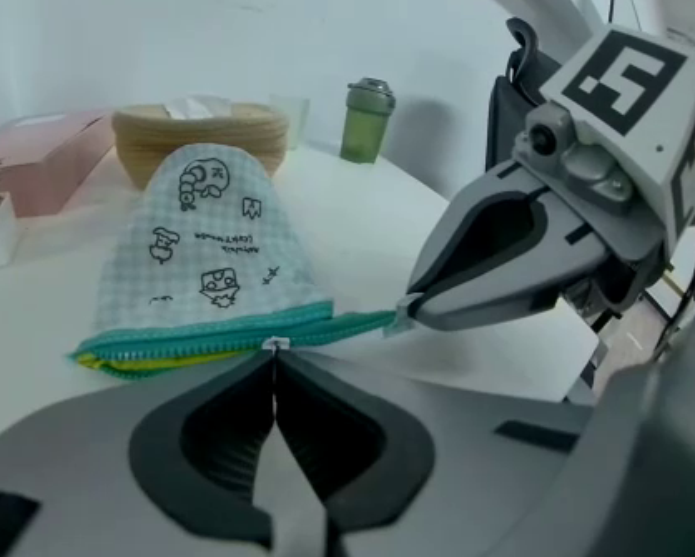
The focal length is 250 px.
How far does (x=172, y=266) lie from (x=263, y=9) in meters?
0.590

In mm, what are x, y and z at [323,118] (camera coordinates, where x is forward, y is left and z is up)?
(563, 44, 407)

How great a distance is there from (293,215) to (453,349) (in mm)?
192

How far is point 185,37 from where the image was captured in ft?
0.941

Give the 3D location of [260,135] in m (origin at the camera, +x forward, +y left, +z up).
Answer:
(0.232, 0.090, 0.156)

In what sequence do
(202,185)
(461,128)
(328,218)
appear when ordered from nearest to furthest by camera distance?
(202,185)
(328,218)
(461,128)

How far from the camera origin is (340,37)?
43.3cm

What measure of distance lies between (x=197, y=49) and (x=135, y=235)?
51.7 cm

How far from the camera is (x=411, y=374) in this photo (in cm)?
16.2

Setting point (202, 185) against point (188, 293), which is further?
point (202, 185)

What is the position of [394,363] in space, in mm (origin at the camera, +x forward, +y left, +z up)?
(163, -31, -53)

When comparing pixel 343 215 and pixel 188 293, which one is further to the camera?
pixel 343 215

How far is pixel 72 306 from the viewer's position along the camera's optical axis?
0.100 m

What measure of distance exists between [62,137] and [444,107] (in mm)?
945

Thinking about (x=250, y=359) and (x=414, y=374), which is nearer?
(x=250, y=359)

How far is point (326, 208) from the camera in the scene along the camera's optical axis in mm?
286

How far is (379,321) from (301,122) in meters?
0.402

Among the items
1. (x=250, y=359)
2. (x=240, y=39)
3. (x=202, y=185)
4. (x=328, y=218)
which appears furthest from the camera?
(x=240, y=39)

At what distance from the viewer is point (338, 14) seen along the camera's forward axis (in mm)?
392

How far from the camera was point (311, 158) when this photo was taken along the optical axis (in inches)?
16.32

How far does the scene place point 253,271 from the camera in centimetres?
15.9

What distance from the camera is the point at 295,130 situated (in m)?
0.398

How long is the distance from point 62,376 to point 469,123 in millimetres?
1104
